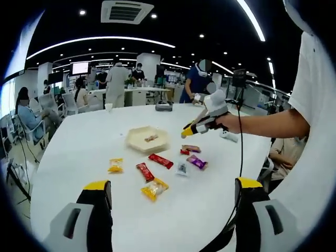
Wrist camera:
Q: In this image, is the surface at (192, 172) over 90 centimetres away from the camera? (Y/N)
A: N.
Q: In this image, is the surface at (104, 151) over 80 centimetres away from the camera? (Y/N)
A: N.
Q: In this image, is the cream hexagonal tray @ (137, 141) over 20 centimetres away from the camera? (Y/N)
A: Y.
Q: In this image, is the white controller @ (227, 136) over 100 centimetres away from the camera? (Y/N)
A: N.
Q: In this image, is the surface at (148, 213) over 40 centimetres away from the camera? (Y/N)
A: N.
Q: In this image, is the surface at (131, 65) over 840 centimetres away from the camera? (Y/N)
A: N.
